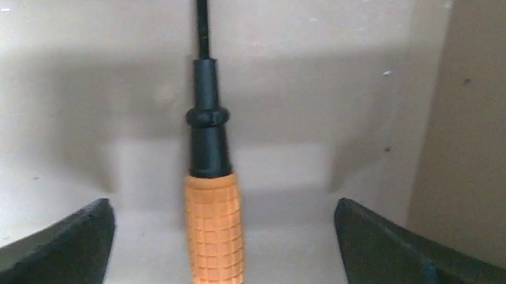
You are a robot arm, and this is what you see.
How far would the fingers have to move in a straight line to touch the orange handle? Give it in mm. roughly 16 mm
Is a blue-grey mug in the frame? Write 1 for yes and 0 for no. 0
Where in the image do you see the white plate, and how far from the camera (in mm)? no white plate in this image
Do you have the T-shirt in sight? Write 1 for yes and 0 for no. 0
